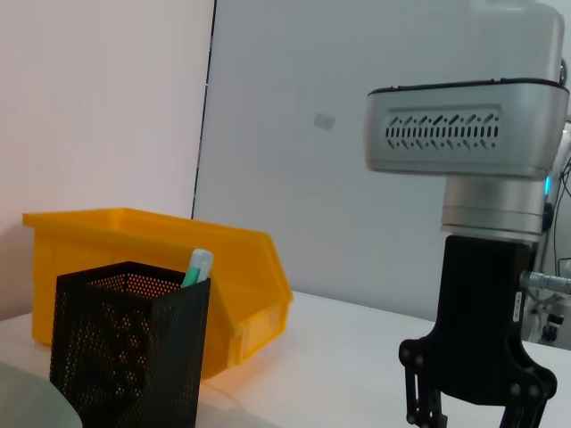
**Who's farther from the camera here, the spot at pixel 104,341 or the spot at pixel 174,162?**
spot at pixel 174,162

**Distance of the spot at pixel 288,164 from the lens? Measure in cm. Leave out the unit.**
83.4

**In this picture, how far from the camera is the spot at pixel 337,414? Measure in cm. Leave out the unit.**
44.1

